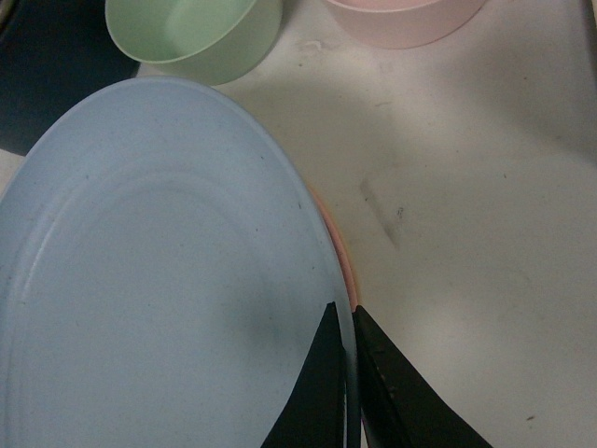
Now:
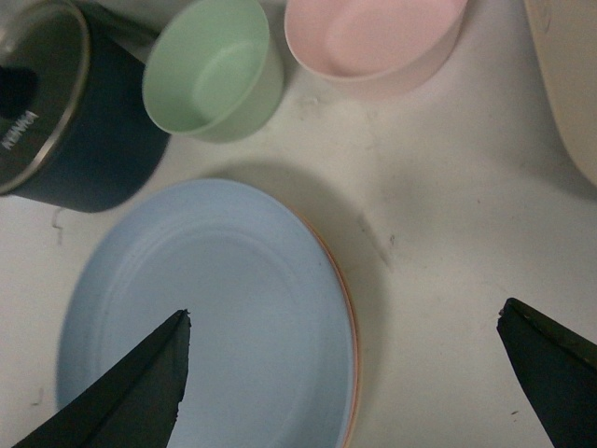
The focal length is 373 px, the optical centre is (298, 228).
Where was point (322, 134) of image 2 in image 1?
[323, 85]
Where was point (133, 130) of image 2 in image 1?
[89, 55]
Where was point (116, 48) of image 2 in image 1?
out of view
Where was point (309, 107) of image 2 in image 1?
[310, 52]
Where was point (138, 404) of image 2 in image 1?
on the gripper
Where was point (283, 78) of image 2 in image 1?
[281, 17]
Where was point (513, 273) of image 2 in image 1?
[540, 259]
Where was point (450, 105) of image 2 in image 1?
[478, 63]
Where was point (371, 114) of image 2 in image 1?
[385, 66]
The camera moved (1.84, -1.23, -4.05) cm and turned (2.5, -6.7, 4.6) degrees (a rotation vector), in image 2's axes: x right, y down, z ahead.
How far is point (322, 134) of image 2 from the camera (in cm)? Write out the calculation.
In image 1: (323, 85)
Lens distortion: small
Corrected for the turn = (323, 85) rotated by (-2.5, 6.7, -4.6) degrees = (356, 98)
Disparity in y = 98 - 134 = -36 px
Pixels from centre = 98 - 228 = -130 px
Depth = (focal length * move down - pixels from centre * move ahead) / disparity = (373 * (-1.23) - (-130) * (-4.05)) / (-36) = (-458.79 - 526.5) / (-36) = -985.29 / (-36) = 27.4 cm
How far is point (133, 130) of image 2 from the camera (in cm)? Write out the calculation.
In image 1: (89, 55)
Lens distortion: small
Corrected for the turn = (89, 55) rotated by (-2.5, 6.7, -4.6) degrees = (135, 98)
Disparity in y = 98 - 130 = -32 px
Pixels from centre = 98 - 228 = -130 px
Depth = (focal length * move down - pixels from centre * move ahead) / disparity = (373 * (-1.23) - (-130) * (-4.05)) / (-32) = (-458.79 - 526.5) / (-32) = -985.29 / (-32) = 30.8 cm
